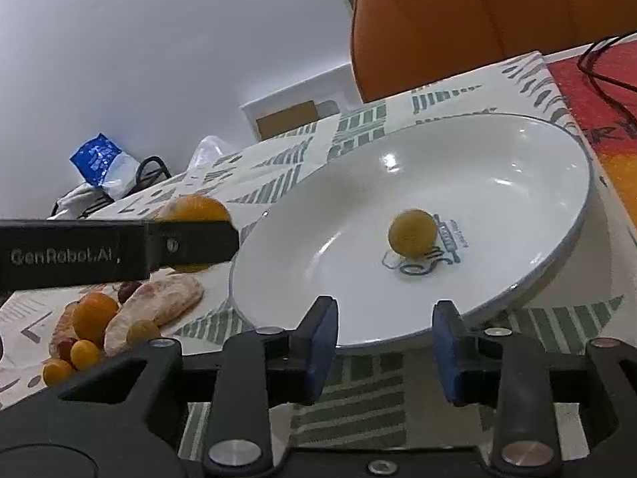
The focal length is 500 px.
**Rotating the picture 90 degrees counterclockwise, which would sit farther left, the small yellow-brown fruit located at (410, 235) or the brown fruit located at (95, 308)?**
the small yellow-brown fruit

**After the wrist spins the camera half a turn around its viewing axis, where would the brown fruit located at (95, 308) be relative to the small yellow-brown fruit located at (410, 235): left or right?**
right

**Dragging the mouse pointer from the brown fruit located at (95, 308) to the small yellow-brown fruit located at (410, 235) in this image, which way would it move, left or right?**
right

